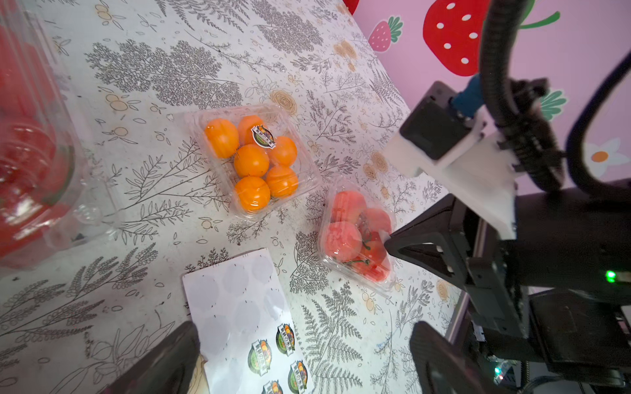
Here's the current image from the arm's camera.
The Euclidean distance from the gripper fingertips to the sticker at <286, 342> is 4.3 inches.
